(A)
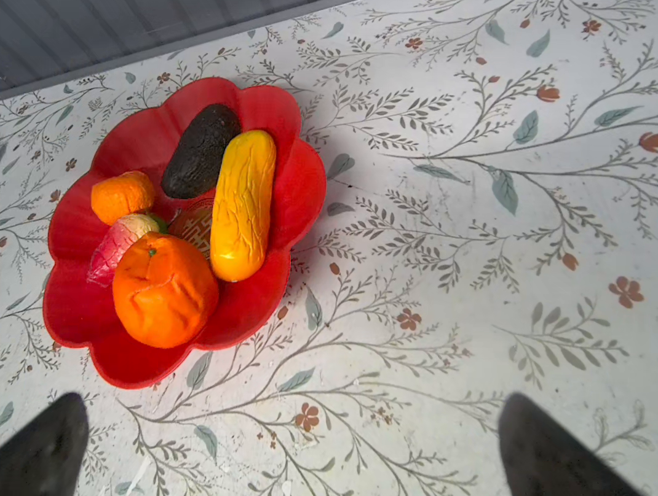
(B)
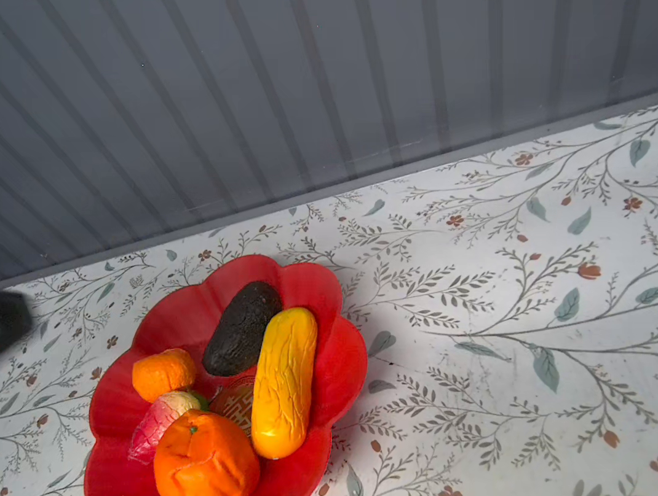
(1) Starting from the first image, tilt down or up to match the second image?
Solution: up
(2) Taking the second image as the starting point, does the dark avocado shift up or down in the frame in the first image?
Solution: up
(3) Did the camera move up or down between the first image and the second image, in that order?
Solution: up
